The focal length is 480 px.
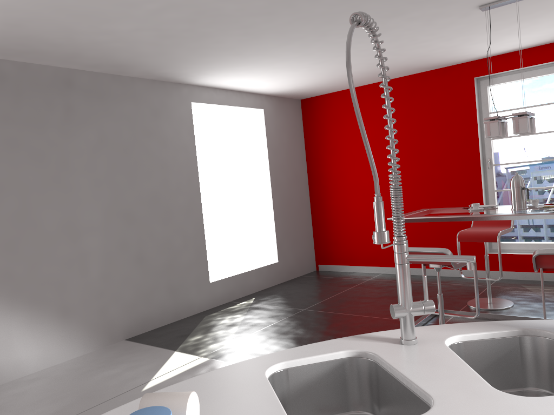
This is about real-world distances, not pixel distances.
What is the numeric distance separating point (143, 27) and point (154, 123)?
1.67 m

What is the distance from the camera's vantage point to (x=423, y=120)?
609cm

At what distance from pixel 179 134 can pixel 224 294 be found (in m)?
1.97

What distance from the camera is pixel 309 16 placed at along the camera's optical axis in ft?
11.8

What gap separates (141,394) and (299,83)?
410cm

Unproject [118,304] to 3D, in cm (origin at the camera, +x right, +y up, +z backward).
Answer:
(-154, -94, -464)

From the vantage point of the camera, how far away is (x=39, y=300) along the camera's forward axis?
4.06 meters

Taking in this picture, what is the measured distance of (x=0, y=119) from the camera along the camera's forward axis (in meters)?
3.88

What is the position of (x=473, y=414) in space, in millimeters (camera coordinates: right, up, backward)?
(391, -413, -956)

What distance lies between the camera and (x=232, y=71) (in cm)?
507

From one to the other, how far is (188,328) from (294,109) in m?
3.64

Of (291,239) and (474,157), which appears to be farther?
(291,239)

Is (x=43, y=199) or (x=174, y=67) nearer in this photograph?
(x=43, y=199)

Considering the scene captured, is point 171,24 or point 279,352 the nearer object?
point 279,352

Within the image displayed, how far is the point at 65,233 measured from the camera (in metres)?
4.26

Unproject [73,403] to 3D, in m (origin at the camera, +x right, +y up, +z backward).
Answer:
(-1.40, -1.35, -3.30)

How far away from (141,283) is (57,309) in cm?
88

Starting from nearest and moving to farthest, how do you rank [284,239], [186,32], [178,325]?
[186,32]
[178,325]
[284,239]

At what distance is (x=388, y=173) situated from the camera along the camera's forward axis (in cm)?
645

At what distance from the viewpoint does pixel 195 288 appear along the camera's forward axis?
5415mm

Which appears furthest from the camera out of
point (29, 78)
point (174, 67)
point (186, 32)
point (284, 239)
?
point (284, 239)

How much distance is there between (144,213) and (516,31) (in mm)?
4054

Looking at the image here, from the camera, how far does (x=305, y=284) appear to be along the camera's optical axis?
6.41m
